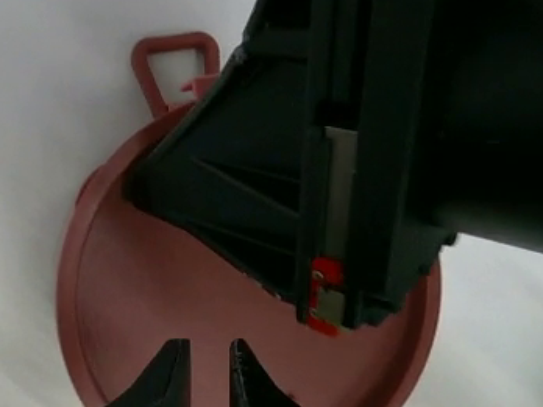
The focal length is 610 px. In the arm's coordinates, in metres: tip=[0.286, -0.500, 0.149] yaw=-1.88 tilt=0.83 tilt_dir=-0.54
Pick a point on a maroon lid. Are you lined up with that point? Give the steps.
Maroon lid: at (139, 284)
Spot straight below the gripper: (159, 318)
Gap right in the image: about -0.007 m
Gap up in the image: about 0.012 m
Image right, in the arm's axes = (cos(yaw), sin(yaw)) = (cos(-1.88), sin(-1.88)) = (-0.304, -0.953)
Image up, in the arm's axes = (-sin(yaw), cos(yaw)) = (0.953, -0.304)
Move = gap right * image right + gap up * image up = -0.007 * (-0.304, -0.953) + 0.012 * (0.953, -0.304) = (0.014, 0.003) m
Goal = tip + move = (0.286, -0.500) + (0.014, 0.003) = (0.300, -0.497) m
Distance to move = sqrt(0.014^2 + 0.003^2) = 0.014 m
Lined up (within 0.02 m)? 0.014 < 0.02, so yes
